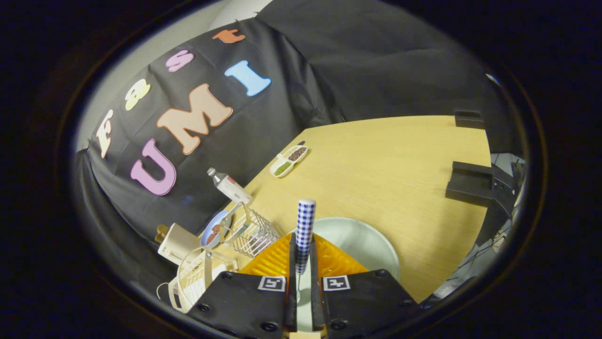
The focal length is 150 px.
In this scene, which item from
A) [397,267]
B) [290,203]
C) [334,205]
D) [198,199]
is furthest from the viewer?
[198,199]

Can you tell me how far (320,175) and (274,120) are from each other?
0.593m

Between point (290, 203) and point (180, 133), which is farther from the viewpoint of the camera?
point (180, 133)

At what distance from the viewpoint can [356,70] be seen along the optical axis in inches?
24.00

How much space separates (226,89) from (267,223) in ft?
2.765

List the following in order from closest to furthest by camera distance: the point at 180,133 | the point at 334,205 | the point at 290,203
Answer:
the point at 334,205 → the point at 290,203 → the point at 180,133

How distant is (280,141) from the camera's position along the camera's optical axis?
858 mm

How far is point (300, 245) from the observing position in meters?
0.111

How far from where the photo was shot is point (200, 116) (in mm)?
632

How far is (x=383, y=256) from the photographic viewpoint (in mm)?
141

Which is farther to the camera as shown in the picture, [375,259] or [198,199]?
[198,199]

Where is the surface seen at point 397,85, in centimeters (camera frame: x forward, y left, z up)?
(52.9, -46.5, 51.8)

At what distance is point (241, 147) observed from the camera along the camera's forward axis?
2.588 feet

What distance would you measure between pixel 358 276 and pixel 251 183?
0.697 meters

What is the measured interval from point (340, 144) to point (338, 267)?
1.379 ft

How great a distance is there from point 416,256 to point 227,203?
0.927 m

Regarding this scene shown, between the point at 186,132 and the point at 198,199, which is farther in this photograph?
the point at 198,199

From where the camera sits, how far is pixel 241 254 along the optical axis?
317 mm

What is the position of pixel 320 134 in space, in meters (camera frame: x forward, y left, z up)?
(0.630, -0.066, 0.200)

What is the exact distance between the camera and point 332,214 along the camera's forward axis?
26.6 cm

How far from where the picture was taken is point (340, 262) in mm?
86

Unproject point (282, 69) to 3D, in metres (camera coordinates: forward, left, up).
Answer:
(0.718, 0.135, 0.742)

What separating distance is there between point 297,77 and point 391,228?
1.009 meters
